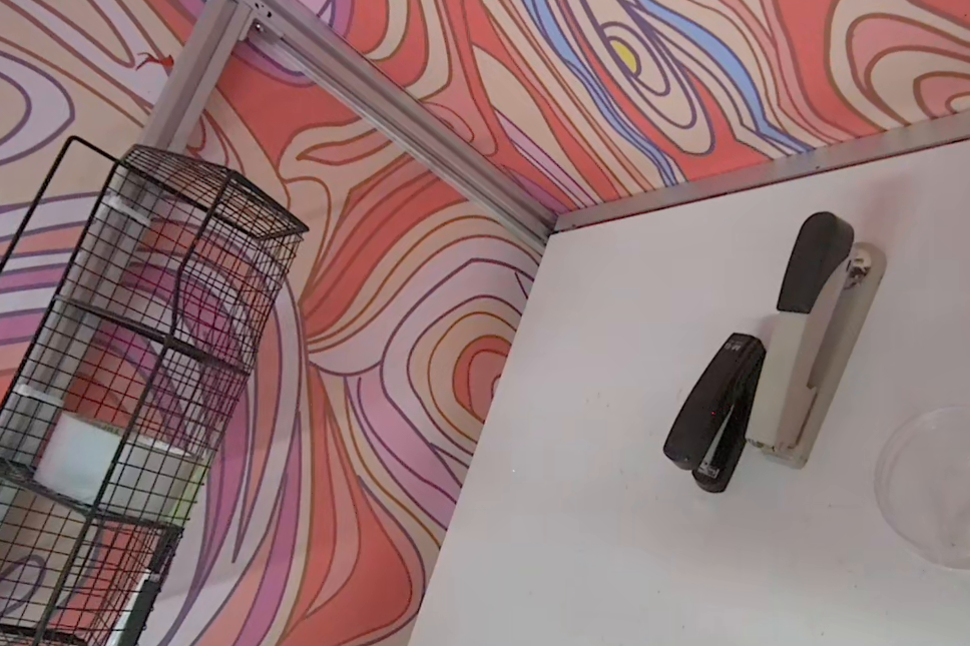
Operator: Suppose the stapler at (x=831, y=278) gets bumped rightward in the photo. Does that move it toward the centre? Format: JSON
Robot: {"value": "no"}
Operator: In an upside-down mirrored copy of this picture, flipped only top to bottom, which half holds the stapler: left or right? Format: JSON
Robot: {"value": "right"}
